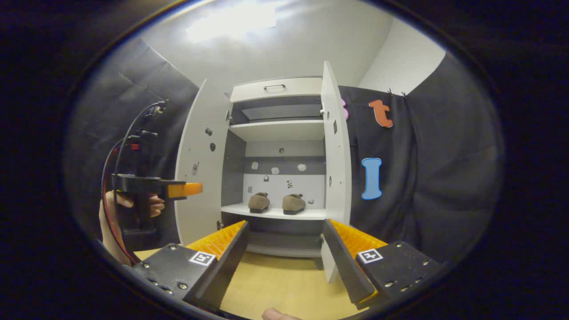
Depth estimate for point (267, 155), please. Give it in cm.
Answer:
That's 88.1 cm.
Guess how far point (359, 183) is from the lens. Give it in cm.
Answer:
About 81.1 cm from the camera.
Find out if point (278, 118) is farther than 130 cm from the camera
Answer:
No.
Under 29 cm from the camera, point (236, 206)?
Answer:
No.
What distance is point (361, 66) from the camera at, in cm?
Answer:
Somewhere near 134.0 cm.
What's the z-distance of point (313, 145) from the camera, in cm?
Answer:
Maybe 84.8 cm.
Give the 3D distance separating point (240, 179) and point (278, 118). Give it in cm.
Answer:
The distance is about 50.1 cm.
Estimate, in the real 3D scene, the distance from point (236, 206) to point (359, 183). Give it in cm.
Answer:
approx 74.6 cm
